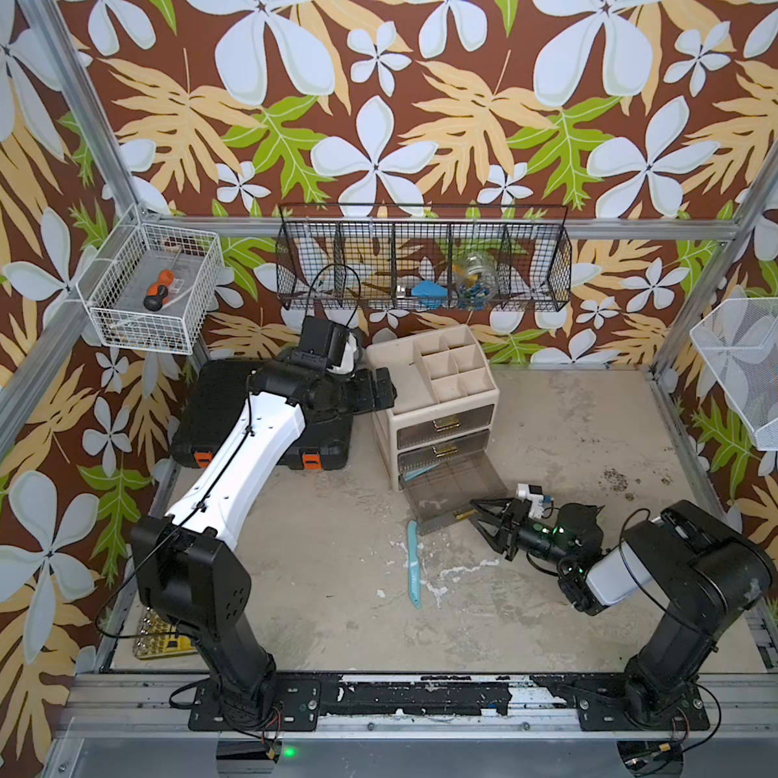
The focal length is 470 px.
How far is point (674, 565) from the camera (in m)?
0.51
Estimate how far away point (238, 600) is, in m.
0.50
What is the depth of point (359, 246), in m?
0.97
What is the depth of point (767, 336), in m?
0.89
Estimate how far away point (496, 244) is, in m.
0.96
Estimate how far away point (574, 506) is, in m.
0.75
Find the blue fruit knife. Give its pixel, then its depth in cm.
(413, 548), 92.0 cm
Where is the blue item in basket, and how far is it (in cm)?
(429, 292), 96.9 cm
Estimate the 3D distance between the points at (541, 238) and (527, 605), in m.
0.71
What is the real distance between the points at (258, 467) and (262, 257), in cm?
66.6
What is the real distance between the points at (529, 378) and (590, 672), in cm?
67.7
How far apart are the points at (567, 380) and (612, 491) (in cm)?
32.3
